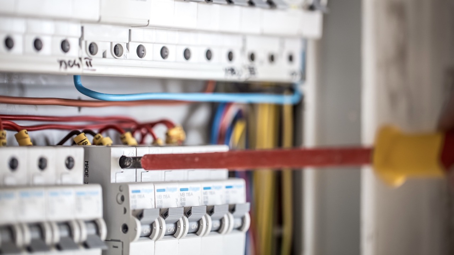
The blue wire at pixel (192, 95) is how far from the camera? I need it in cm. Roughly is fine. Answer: 46 centimetres
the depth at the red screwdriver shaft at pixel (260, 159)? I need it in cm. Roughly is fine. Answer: 34 centimetres
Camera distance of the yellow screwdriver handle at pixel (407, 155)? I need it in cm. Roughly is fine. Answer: 31 centimetres
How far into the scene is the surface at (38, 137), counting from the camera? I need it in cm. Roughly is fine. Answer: 43 centimetres
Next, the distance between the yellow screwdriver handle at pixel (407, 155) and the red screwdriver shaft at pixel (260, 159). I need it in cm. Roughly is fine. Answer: 6 centimetres
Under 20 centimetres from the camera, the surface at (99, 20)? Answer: no
